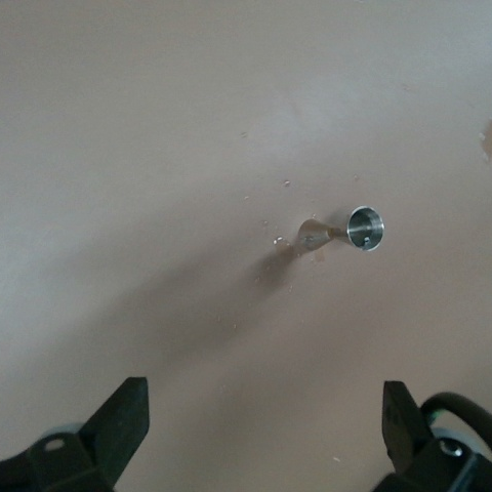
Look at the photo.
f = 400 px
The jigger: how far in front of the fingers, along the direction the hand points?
That'd be 28.3 cm.

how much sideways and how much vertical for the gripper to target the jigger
Move 8.9 cm right and 5.9 cm up.

